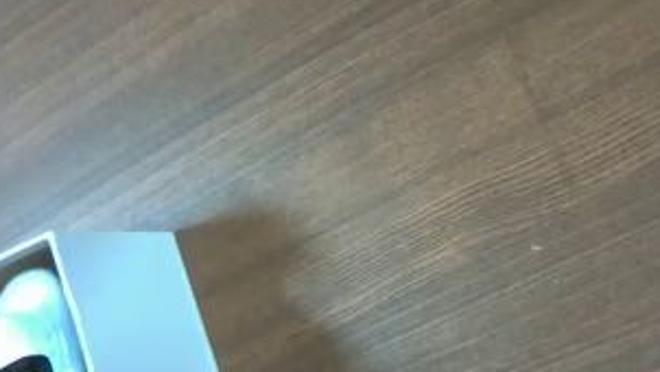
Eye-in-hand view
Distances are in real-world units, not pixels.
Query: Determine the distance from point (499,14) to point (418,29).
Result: Roughly 4.9 cm in a straight line.
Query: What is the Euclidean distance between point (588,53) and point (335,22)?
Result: Roughly 15.6 cm.
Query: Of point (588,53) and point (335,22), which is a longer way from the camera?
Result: It would be point (335,22).
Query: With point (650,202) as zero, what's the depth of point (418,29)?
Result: By about 5.6 cm.
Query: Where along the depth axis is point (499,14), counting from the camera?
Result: The camera is 39.9 cm from point (499,14).
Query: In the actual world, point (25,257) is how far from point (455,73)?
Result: Just about 25.2 cm.
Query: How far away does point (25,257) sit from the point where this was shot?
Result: 39.4 cm from the camera.
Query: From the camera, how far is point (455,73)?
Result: Approximately 40.7 cm.
